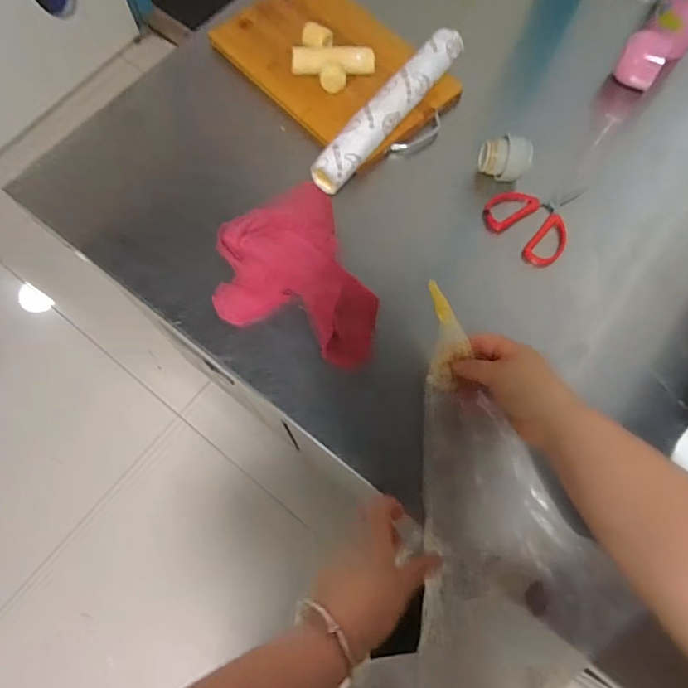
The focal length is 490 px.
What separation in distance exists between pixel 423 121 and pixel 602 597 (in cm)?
55.7

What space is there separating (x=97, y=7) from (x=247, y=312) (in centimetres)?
159.1

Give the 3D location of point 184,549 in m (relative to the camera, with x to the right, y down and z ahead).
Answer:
(-0.429, 0.554, 1.322)

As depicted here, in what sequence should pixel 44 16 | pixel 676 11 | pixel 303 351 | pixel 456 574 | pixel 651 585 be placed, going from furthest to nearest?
pixel 44 16, pixel 676 11, pixel 303 351, pixel 456 574, pixel 651 585

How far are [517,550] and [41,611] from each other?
129.3 centimetres

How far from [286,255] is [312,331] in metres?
0.091

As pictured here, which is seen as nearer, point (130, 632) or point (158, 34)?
point (130, 632)

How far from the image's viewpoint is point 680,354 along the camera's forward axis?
1.836 feet

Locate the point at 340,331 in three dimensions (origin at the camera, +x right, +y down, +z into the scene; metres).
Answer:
(-0.004, -0.013, 0.541)

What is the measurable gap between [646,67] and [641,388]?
0.437 m

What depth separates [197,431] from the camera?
4.431 ft

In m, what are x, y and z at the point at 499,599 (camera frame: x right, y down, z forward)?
(0.140, 0.230, 0.443)

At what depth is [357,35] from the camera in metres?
0.682

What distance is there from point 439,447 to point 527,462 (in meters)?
0.086

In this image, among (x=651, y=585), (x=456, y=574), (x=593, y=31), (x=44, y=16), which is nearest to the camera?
(x=651, y=585)

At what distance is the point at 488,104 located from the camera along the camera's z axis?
0.927m

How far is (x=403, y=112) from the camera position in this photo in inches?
23.62

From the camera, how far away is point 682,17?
640mm

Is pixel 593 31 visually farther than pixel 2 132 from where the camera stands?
No

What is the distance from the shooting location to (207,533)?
1328mm

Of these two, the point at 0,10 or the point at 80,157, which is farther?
the point at 0,10

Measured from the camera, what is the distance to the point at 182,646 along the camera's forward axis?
4.145 feet

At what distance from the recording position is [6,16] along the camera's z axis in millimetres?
1399
